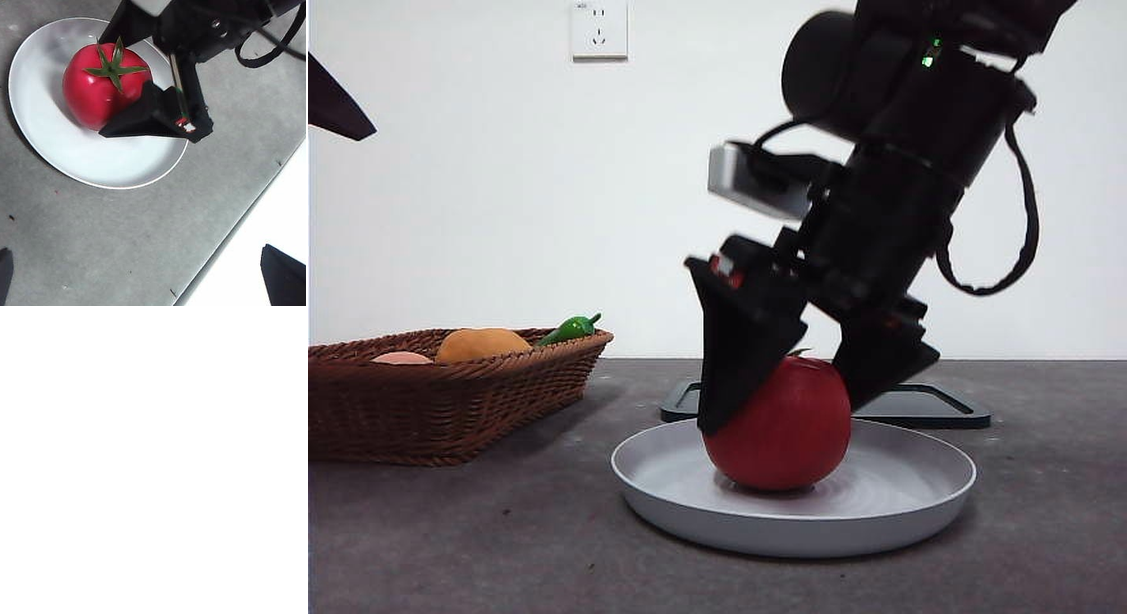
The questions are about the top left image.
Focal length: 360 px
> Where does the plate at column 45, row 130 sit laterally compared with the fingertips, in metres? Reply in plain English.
To be in line with the plate at column 45, row 130, the fingertips should slide 0.085 m to the left.
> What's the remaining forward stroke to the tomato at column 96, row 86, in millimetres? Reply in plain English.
Along the gripper's pointing direction, the tomato at column 96, row 86 lies ahead of the fingertips by 201 mm.
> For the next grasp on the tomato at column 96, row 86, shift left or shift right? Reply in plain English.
In the photo, the tomato at column 96, row 86 is found to the left of the gripper.
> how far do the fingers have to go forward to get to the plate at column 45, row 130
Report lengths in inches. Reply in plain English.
The gripper's remaining advance to be level with the plate at column 45, row 130 is 8.4 in.
